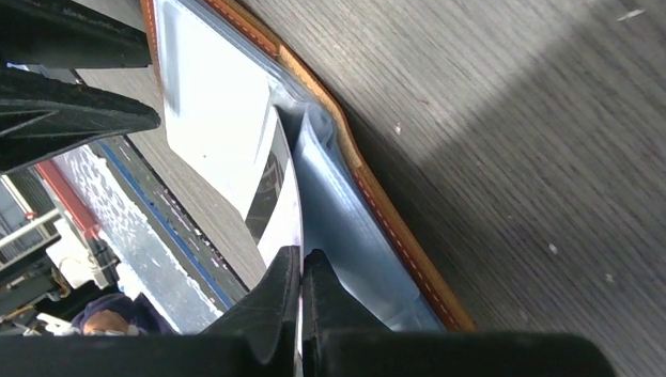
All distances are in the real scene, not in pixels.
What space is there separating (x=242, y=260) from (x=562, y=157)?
0.709 ft

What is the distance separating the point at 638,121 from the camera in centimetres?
7.6

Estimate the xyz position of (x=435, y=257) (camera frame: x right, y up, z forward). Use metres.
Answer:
(0.030, -0.020, 0.135)

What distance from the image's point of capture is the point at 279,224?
0.539 feet

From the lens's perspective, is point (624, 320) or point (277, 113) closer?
point (624, 320)

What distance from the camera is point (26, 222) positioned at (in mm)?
3405

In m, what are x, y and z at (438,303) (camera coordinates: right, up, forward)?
(0.029, -0.032, 0.129)

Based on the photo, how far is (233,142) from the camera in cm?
16.8

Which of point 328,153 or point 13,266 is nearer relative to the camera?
point 328,153

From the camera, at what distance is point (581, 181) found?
0.292ft

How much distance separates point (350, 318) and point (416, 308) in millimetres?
49

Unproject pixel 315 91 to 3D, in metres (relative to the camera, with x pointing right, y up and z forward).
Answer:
(-0.005, 0.027, 0.128)

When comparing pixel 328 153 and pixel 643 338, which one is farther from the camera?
pixel 328 153

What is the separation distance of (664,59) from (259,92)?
0.099 meters

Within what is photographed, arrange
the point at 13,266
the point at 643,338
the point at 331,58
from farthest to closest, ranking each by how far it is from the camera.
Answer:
the point at 13,266 → the point at 331,58 → the point at 643,338

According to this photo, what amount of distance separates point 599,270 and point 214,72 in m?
0.120

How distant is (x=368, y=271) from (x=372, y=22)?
68mm

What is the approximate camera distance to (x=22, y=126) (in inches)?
6.88

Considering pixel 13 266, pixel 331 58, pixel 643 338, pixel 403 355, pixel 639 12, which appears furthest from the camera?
pixel 13 266

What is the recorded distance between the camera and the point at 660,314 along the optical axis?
3.64 inches

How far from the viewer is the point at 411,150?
118 mm

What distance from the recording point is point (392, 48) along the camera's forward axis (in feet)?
0.341
